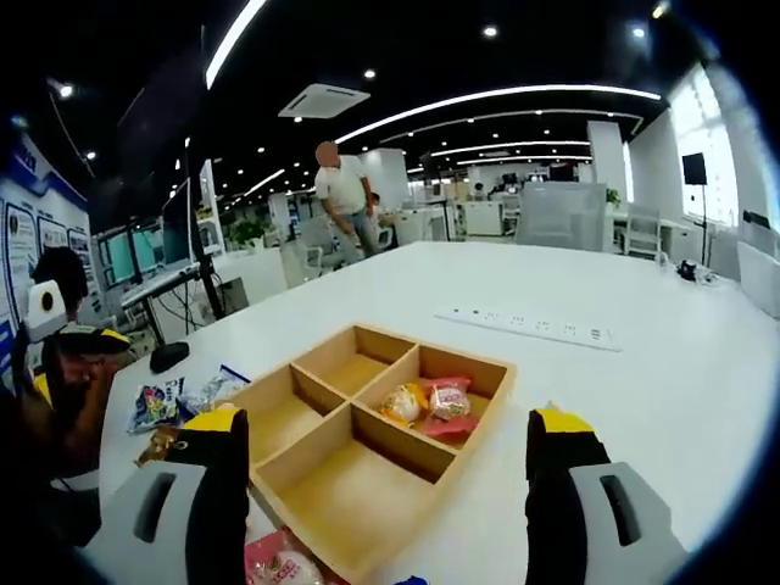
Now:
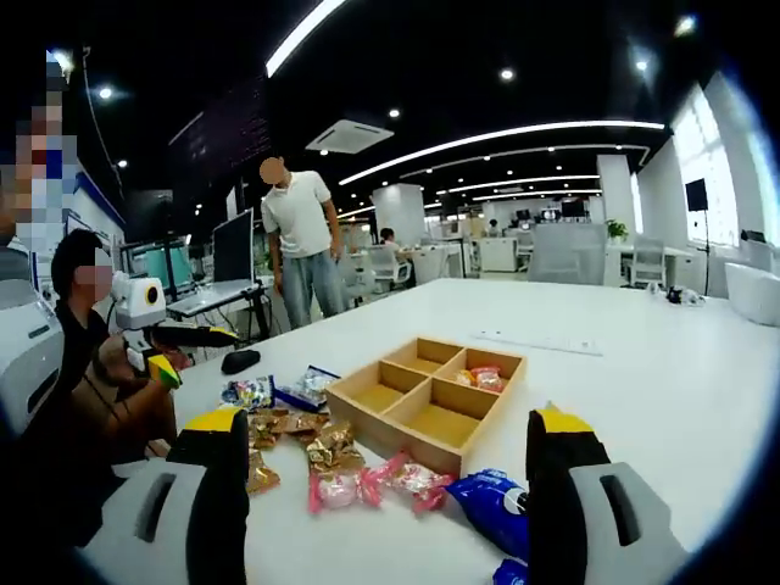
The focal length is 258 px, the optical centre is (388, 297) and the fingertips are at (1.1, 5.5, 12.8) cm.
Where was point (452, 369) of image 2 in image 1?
[392, 384]
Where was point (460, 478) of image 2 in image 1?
out of view
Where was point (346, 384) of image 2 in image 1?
[245, 398]
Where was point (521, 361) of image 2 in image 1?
[506, 372]
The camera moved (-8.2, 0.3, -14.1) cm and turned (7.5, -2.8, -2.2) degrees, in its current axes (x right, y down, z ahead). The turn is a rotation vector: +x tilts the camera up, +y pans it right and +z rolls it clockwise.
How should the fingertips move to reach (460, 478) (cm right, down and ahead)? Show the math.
Match in image 1: out of view, so can't triangulate
Estimated depth: about 19.2 cm
Right of the camera: about 6.8 cm
Down from the camera: about 17.1 cm
Offset = (right, down, depth) - fingertips = (6.8, 17.1, 19.2) - (1.1, 5.5, 12.8) = (5.7, 11.6, 6.4) cm
Would the fingertips close on that exact spot? no
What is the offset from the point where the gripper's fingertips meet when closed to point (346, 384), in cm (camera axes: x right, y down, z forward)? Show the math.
Match in image 1: (245, 398)
Lens distortion: too large to triangulate
Estimated depth: about 34.6 cm
Right of the camera: about -5.8 cm
Down from the camera: about 12.3 cm
Offset = (right, down, depth) - fingertips = (-5.8, 12.3, 34.6) - (1.1, 5.5, 12.8) = (-6.9, 6.8, 21.8) cm
Would the fingertips close on that exact spot? no
